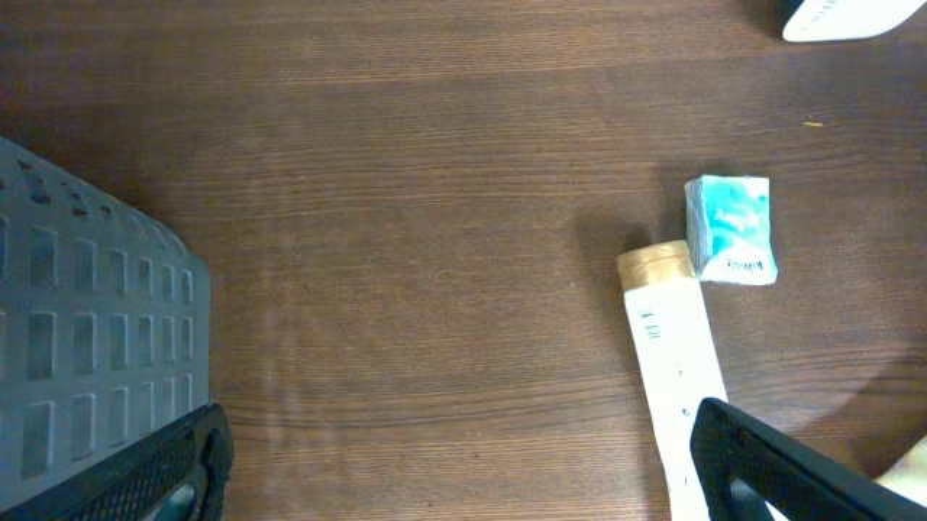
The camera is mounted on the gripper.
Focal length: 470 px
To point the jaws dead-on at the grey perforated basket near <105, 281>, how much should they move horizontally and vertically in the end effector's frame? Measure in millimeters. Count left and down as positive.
+172, +34
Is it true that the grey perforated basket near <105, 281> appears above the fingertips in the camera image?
yes
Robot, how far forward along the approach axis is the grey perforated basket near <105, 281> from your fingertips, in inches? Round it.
5
